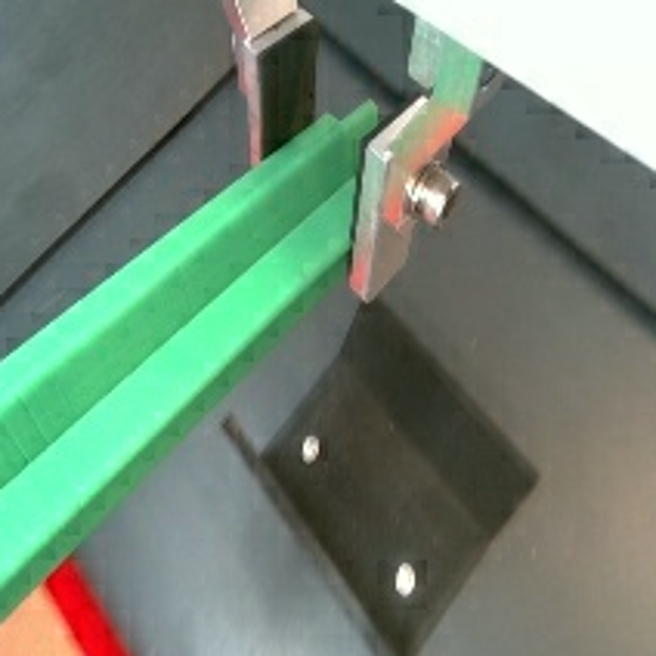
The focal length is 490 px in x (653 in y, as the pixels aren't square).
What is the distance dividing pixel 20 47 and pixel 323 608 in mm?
351

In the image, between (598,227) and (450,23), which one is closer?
(450,23)

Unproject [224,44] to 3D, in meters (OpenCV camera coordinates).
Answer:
(-0.087, -0.178, 0.395)

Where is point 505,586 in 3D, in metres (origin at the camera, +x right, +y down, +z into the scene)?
(0.097, 0.106, 0.273)

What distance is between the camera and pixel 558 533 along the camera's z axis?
0.280 meters

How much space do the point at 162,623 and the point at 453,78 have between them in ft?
0.891

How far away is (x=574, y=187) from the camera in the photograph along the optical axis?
1.052 feet

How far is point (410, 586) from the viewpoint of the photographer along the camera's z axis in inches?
10.39

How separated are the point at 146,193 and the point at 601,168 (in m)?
0.323

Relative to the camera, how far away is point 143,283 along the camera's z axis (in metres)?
0.109

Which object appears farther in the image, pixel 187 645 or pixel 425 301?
pixel 425 301

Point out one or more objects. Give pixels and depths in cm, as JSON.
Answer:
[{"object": "fixture", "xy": [388, 505], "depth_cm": 28.3}, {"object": "board", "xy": [44, 648], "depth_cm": 23.1}]

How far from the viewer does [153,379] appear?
4.37 inches

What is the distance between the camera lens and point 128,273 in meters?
0.110

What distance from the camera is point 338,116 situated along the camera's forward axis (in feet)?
1.269

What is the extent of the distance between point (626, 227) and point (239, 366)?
11.18 inches

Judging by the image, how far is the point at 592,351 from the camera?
31.1 cm

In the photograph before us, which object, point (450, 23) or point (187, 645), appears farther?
point (187, 645)
